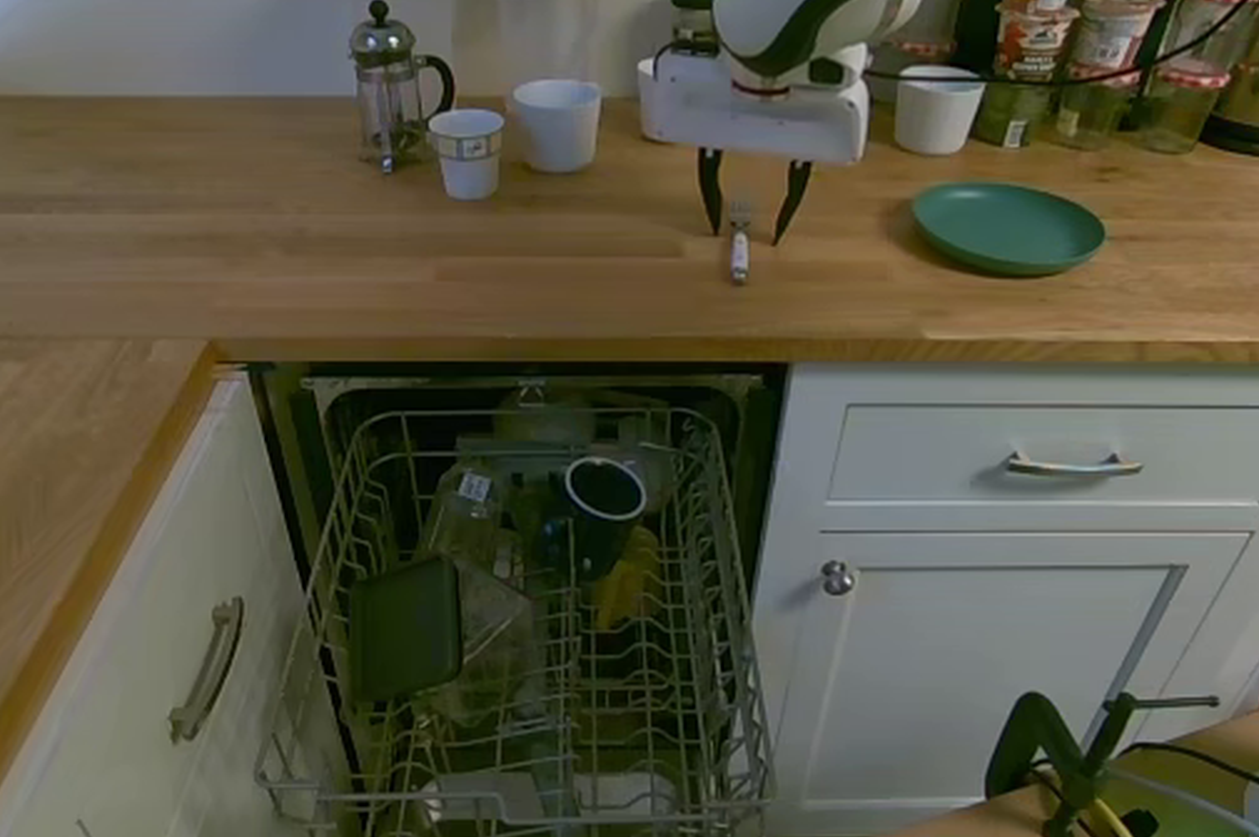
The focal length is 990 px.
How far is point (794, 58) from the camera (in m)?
0.728
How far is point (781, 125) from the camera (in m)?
0.914
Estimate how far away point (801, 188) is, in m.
0.954
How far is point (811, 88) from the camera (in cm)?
87.3
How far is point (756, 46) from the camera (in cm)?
72.9
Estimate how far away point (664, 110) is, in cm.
94.4
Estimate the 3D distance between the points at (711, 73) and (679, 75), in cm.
3.1
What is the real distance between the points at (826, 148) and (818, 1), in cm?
24.1
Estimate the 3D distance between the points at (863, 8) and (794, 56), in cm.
6.9
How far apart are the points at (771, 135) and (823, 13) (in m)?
0.234
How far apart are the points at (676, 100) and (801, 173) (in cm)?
13.7
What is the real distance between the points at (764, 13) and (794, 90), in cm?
18.2
